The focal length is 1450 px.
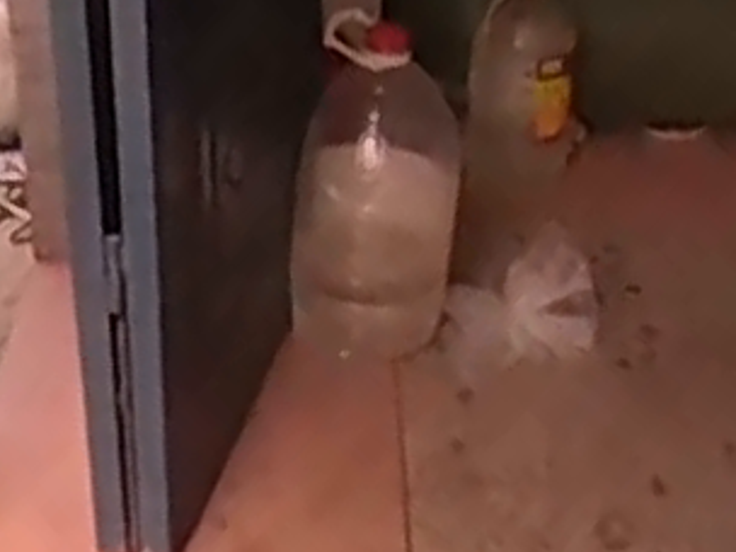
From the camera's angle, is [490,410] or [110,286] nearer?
[110,286]

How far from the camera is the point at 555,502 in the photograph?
1.580 metres

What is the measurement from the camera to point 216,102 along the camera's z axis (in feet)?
5.592

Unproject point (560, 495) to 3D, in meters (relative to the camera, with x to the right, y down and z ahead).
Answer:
(0.211, 0.241, 1.592)

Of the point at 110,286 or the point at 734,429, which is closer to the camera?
the point at 110,286

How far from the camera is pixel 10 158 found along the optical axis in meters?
2.263

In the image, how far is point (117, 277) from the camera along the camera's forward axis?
128.5 centimetres

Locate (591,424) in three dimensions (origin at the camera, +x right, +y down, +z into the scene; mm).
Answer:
(264, 177, 1719)

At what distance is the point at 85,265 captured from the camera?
129.4cm

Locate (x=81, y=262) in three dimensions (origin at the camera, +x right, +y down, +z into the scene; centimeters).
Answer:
(-25.9, -1.2, 130.0)

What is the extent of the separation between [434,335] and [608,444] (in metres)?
0.285

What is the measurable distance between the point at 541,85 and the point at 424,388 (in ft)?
2.344

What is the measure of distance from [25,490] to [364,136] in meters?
0.579

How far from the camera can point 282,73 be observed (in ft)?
5.668

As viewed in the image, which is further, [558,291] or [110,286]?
[558,291]

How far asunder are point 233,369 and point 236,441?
0.099 m

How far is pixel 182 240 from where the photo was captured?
1634 millimetres

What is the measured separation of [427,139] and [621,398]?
39.6cm

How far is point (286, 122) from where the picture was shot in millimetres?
1747

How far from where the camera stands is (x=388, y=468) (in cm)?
161.9

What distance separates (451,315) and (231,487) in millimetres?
442
